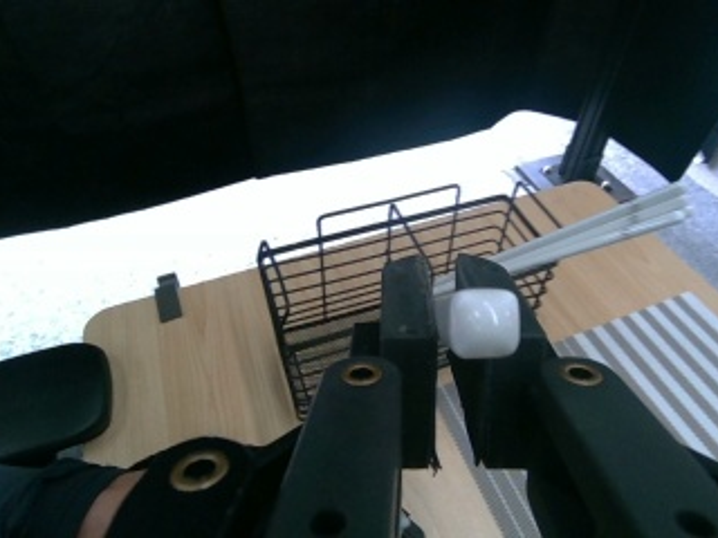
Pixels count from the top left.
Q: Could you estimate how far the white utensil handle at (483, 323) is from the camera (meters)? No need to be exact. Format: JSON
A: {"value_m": 0.07}
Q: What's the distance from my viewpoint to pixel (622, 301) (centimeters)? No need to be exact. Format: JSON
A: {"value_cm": 47}
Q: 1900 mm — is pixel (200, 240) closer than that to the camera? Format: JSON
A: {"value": true}
